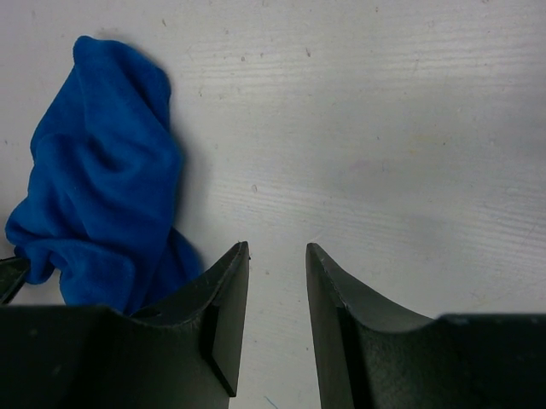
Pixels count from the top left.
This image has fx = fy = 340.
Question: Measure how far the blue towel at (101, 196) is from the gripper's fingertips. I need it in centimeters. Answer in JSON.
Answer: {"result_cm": 15.3}

